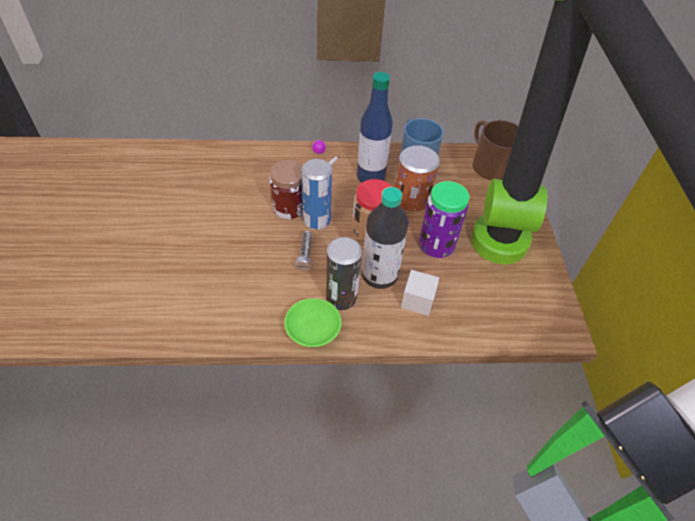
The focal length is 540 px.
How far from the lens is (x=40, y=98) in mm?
2267

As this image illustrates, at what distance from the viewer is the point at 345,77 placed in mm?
2463

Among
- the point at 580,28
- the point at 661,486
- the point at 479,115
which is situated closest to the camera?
the point at 661,486

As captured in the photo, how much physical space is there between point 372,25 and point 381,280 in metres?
1.86

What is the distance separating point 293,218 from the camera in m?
1.02

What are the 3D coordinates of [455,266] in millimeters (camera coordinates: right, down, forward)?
(195, 11, 972)

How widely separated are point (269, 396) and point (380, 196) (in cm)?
78.0

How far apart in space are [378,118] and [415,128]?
0.15 m

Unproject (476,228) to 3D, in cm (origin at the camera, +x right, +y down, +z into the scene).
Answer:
(23.7, -5.8, 98.5)

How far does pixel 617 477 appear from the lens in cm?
138.8

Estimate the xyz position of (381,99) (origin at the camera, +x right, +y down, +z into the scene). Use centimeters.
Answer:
(6.0, -28.5, 95.1)

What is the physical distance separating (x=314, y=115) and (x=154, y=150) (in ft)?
4.07

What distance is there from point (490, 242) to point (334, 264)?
321 millimetres

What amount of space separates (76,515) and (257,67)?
1940mm

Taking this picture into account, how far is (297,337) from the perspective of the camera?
85.6 cm

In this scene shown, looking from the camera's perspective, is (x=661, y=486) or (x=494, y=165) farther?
(x=494, y=165)

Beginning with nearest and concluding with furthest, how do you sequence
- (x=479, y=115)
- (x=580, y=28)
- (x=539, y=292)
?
(x=580, y=28) < (x=539, y=292) < (x=479, y=115)

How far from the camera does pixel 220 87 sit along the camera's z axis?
2.37 metres

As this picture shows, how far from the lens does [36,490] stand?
1303 millimetres

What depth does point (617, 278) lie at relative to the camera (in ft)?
4.60

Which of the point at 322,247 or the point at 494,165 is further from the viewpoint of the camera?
the point at 494,165

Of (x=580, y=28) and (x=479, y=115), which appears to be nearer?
(x=580, y=28)

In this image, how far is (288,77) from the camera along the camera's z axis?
2.44m
